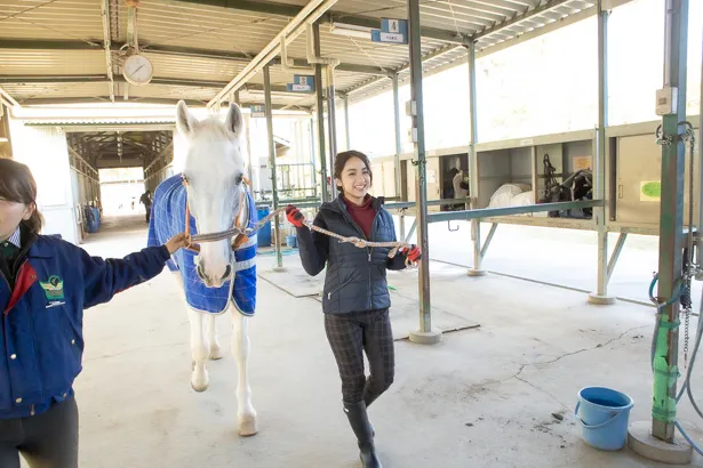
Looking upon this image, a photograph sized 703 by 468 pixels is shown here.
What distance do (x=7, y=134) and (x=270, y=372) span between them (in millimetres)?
8850

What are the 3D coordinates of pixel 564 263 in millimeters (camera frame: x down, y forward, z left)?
(426, 6953, -3109)

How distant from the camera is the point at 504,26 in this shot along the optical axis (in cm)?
576

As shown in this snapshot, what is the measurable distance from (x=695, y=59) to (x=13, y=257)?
1243cm

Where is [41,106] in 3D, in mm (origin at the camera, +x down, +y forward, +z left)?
(-2575, 9609, 6260)

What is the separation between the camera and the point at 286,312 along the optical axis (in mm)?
4801

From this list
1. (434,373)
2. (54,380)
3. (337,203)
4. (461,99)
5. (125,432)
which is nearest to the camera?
(54,380)

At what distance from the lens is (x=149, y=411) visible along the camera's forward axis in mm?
2723

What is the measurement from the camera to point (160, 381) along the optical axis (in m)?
3.15

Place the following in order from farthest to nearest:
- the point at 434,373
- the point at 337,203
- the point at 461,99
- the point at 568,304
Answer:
the point at 461,99 > the point at 568,304 > the point at 434,373 > the point at 337,203

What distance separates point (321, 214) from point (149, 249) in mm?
726

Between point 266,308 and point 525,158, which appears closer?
point 266,308

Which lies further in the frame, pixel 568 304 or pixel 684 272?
pixel 568 304

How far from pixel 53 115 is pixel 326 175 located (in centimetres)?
721

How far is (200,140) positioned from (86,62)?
6.60 metres

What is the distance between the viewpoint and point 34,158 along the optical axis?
10594 millimetres

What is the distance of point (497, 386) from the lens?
2.86m

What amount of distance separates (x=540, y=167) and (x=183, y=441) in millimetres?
5102

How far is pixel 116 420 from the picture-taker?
8.61 feet

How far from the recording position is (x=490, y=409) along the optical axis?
2.57 meters

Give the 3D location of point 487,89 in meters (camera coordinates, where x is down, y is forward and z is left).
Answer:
(-5.46, 17.95, -5.14)

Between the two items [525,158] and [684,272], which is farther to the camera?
[525,158]

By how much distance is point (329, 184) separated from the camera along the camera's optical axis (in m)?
5.92
